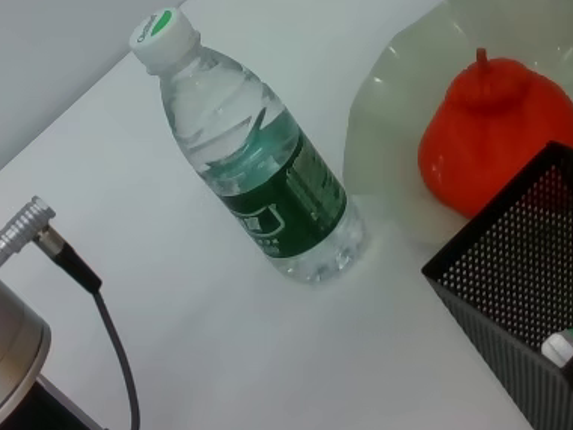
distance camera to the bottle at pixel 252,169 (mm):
475
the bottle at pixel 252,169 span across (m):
0.059
